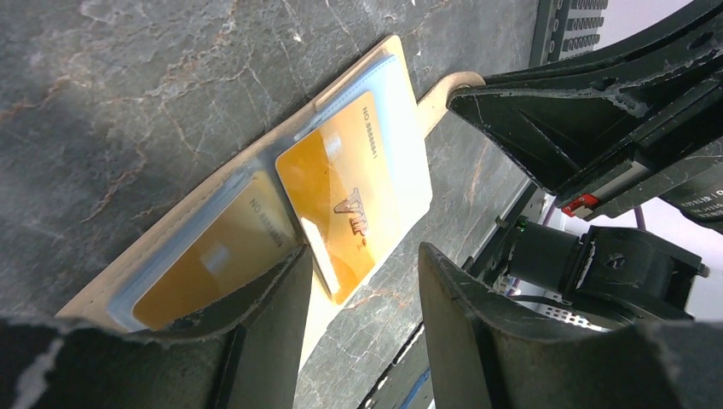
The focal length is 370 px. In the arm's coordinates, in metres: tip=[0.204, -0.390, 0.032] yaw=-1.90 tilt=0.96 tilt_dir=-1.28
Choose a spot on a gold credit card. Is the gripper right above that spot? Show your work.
Gold credit card: pixel (328, 196)
Spot straight below the gripper: (331, 238)
Offset right in the image ≈ 0.000 m
Offset up in the image ≈ 0.020 m
Image right, in the arm's axes = (cos(yaw), sin(yaw)) = (cos(-1.90), sin(-1.90)) = (-0.323, -0.946)
Image up, in the arm's axes = (-sin(yaw), cos(yaw)) = (0.946, -0.323)
Move = offset right × image right + offset up × image up = 0.000 × (-0.323, -0.946) + 0.020 × (0.946, -0.323) = (0.019, -0.006) m
Target = tip + move = (0.204, -0.390) + (0.019, -0.006) = (0.223, -0.396) m
Distance to move = √(0.019² + (-0.006)²) = 0.01992 m
Lined up (within 0.02 m)? 0.01992 < 0.02, so yes
